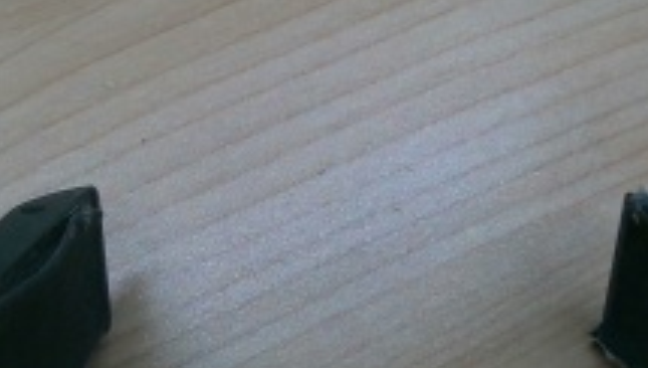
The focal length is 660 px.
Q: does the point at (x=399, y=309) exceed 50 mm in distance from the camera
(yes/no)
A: Yes
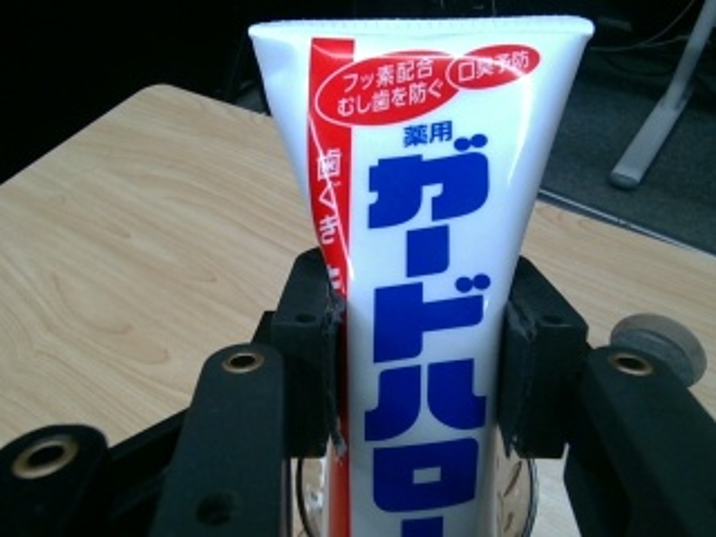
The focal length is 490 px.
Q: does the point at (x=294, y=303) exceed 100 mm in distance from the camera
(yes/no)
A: No
